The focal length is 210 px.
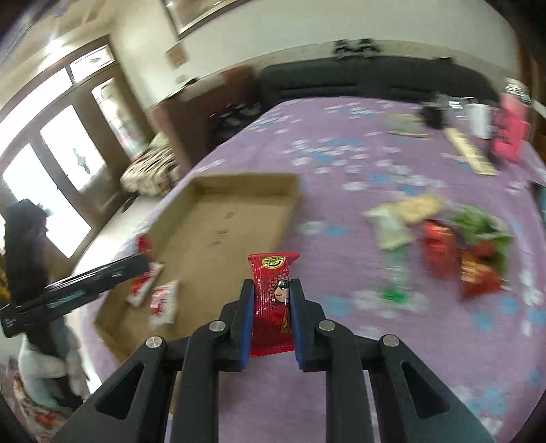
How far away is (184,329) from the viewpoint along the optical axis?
7.89 inches

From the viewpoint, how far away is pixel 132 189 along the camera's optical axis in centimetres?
216.5

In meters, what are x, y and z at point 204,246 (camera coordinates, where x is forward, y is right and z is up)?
(0.277, -0.093, -0.021)

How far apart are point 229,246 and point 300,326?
200mm

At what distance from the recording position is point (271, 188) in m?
0.300

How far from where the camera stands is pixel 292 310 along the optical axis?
0.090 metres

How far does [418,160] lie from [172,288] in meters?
0.415

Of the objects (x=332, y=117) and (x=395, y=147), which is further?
(x=332, y=117)

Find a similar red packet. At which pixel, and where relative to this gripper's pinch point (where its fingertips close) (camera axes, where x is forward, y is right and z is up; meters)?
(273, 300), offset (-0.021, 0.000, -0.001)

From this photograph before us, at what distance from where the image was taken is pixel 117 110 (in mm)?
2055

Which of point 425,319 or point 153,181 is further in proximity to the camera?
point 153,181

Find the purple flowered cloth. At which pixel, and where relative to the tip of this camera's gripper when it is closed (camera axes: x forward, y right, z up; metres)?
(418, 335), offset (0.006, 0.129, -0.057)

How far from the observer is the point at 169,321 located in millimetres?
194

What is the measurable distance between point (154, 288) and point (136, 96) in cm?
349.5

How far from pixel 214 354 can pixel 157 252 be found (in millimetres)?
284

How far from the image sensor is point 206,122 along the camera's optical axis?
1.283 meters

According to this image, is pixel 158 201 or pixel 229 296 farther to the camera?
pixel 158 201

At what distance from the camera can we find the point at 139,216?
2.047 meters

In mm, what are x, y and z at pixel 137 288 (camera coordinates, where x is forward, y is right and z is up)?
(242, -188, -81)
